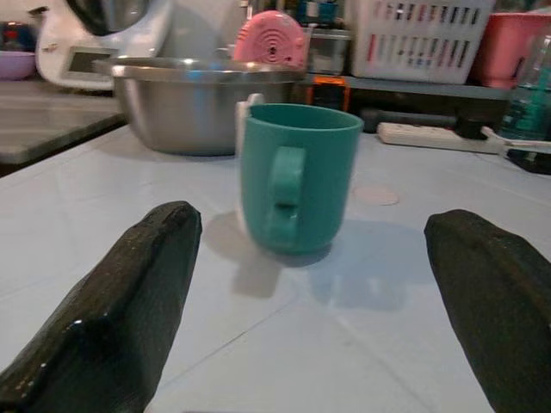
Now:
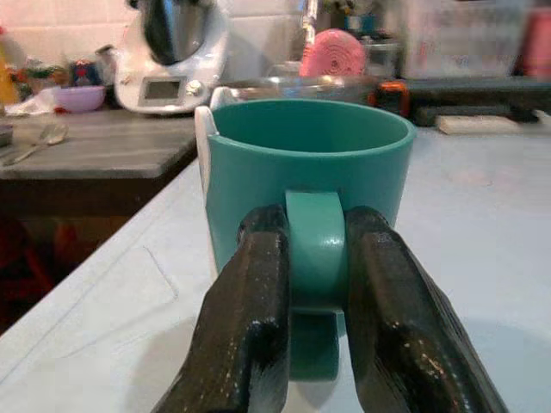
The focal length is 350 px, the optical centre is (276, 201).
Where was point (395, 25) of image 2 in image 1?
[349, 14]
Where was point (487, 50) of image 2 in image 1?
[442, 52]
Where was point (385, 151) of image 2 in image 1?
moved
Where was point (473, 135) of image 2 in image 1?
[412, 145]
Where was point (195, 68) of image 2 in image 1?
[129, 41]
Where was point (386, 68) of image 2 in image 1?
[334, 62]
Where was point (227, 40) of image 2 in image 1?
[168, 13]
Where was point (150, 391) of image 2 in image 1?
out of view
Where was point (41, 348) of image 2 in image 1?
out of view
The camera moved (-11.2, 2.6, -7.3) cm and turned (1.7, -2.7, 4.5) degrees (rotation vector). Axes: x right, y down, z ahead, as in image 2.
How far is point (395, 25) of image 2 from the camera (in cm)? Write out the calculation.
In image 1: (349, 14)
Lens distortion: small
Without the rotation = (349, 14) rotated by (-1.7, 2.7, -4.5) degrees = (351, 20)
Disparity in x = 351 - 395 = -44 px
Pixels from centre = 351 - 276 = 75 px
Depth = (focal length × move right - pixels from centre × move ahead) / disparity = (350 × (-11.2) - 75 × (-7.3)) / (-44) = (-3920 - (-547.5)) / (-44) = -3372.5 / (-44) = 76.6 cm
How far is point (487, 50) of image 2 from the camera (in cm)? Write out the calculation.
In image 1: (442, 52)
Lens distortion: small
Without the rotation = (442, 52) rotated by (-1.7, 2.7, -4.5) degrees = (448, 48)
Disparity in x = 448 - 487 = -39 px
Pixels from centre = 448 - 276 = 172 px
Depth = (focal length × move right - pixels from centre × move ahead) / disparity = (350 × (-11.2) - 172 × (-7.3)) / (-39) = (-3920 - (-1255.6)) / (-39) = -2664.4 / (-39) = 68.3 cm
